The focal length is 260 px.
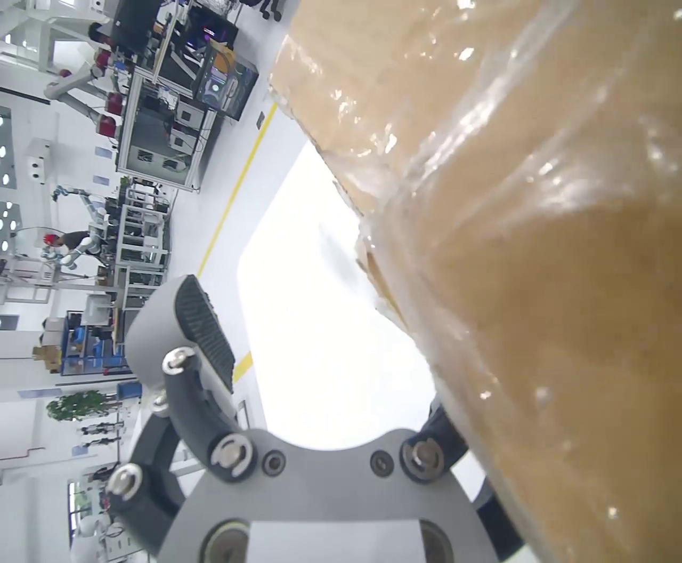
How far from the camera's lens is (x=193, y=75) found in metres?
2.270

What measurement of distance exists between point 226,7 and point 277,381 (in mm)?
4806

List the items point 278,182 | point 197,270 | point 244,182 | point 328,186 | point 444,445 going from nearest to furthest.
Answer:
point 444,445 → point 328,186 → point 278,182 → point 244,182 → point 197,270

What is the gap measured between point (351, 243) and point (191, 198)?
13.446 feet

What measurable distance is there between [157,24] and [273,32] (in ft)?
4.351

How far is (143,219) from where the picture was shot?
4423mm

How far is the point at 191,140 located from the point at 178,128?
0.164 meters

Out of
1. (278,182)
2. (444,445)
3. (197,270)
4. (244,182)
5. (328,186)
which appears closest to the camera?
(444,445)

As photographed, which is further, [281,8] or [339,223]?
[281,8]

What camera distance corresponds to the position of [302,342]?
35.1cm

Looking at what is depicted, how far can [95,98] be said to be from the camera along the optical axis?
293.9 centimetres

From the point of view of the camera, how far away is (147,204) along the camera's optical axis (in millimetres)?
4522

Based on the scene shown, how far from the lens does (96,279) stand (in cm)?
441.3

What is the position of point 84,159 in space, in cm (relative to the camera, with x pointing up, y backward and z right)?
(228.3, -431.9, -453.5)

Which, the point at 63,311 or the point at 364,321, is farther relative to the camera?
the point at 63,311

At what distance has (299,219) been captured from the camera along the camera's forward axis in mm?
382

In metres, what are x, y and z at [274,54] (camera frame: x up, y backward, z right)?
(1.873, -1.979, -0.474)

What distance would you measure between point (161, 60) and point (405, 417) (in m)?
3.102

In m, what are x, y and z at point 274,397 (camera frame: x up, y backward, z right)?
(-0.177, -0.394, -0.091)

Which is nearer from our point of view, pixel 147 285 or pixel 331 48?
pixel 331 48

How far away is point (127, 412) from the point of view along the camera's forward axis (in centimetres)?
494.1

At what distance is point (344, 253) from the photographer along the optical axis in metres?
0.304

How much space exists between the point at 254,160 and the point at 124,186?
12.999 feet
